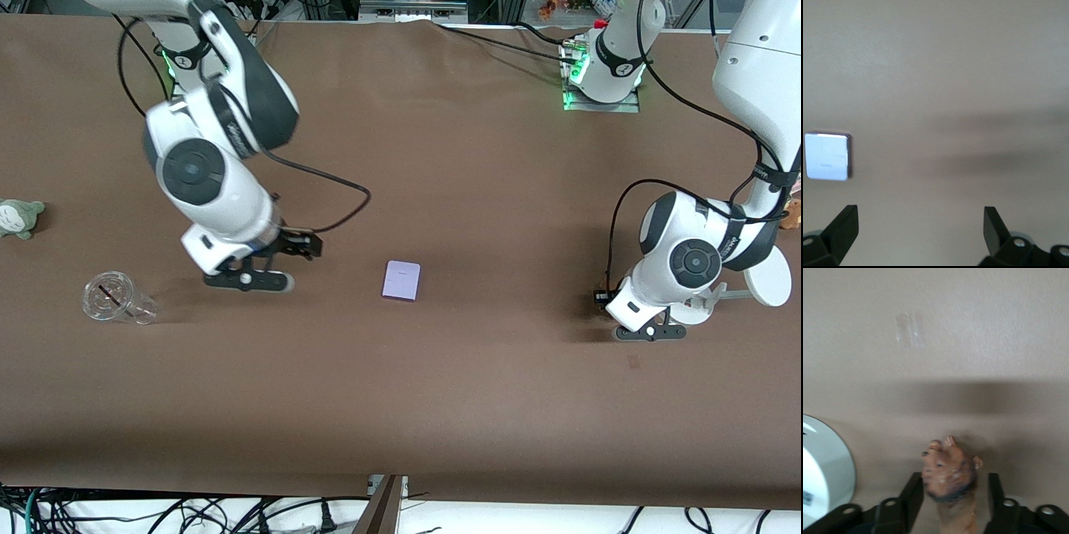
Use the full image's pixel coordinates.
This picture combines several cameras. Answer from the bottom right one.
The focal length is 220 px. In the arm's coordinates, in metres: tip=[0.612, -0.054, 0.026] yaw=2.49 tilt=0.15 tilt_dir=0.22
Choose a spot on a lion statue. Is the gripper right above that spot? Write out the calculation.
Lion statue: at (949, 471)
Where the gripper would land: (955, 484)
Gap right in the picture ≈ 0.004 m
Gap up in the picture ≈ 0.032 m
Picture right, in the arm's axes = (cos(yaw), sin(yaw)) = (cos(2.49), sin(2.49)) = (-0.795, 0.606)
Picture up, in the arm's axes = (-sin(yaw), cos(yaw)) = (-0.606, -0.795)
Move = gap right · picture right + gap up · picture up = 0.004 · (-0.795, 0.606) + 0.032 · (-0.606, -0.795) = (-0.023, -0.023) m
New position = tip + move = (0.612, -0.054) + (-0.023, -0.023) = (0.589, -0.077) m
Length of the move = √((-0.023)² + (-0.023)²) = 0.033 m
Lined up (within 0.02 m)? 0.033 ≥ 0.02, so no
